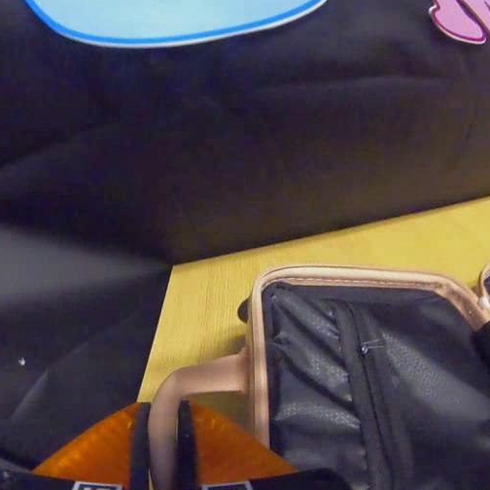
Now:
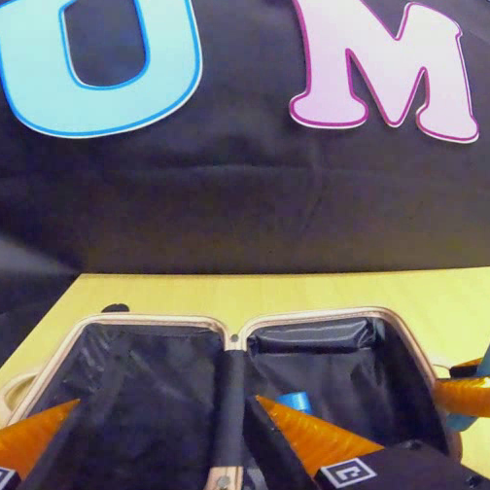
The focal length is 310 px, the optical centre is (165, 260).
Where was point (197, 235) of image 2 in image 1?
[356, 178]
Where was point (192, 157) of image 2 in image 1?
[351, 64]
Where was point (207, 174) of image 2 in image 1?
[371, 88]
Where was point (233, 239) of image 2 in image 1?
[396, 177]
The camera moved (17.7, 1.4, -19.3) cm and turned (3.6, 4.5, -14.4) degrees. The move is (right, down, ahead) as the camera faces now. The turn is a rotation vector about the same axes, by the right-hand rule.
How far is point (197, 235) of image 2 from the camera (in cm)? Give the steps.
Match in image 1: (356, 178)
Lens distortion: too large to triangulate
Depth: about 54.5 cm
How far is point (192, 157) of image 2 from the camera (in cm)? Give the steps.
Match in image 1: (351, 64)
Lens distortion: too large to triangulate
Depth: about 42.9 cm
